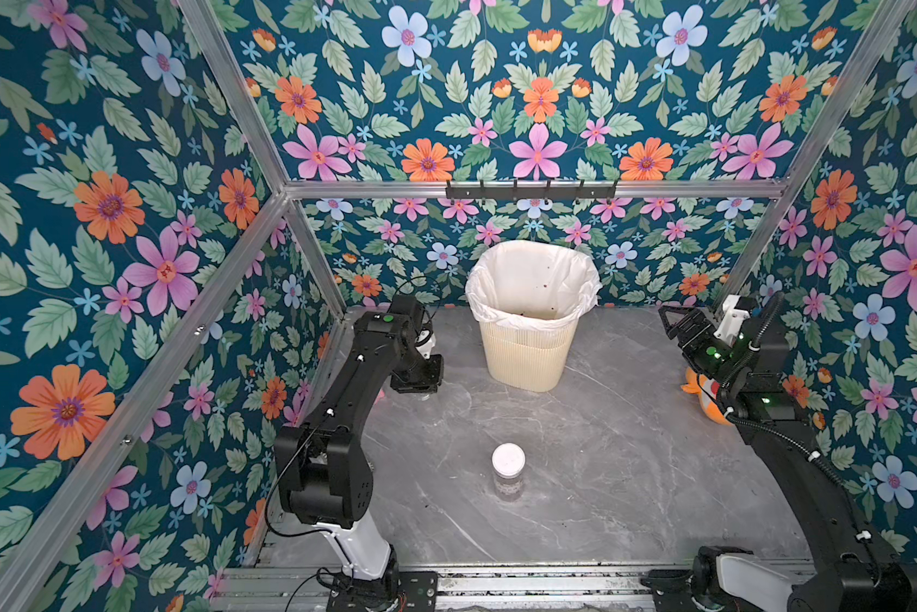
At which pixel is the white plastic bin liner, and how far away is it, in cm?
(524, 284), 98.7 cm
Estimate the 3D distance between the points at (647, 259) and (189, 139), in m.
1.050
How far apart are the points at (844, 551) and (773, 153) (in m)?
0.842
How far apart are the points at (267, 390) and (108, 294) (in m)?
0.405
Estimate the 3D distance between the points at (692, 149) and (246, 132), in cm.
95.9
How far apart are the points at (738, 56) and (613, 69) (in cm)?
23.3
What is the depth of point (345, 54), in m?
0.746
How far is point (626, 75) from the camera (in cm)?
77.4
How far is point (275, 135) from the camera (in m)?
0.861
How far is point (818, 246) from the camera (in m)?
0.881
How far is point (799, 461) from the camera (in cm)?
48.7
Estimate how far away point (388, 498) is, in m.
0.870
